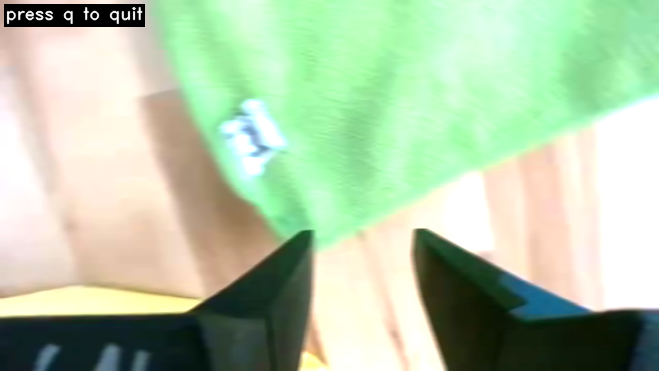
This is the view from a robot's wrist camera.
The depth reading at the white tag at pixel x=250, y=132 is 13.2 centimeters.
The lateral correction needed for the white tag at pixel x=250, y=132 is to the left.
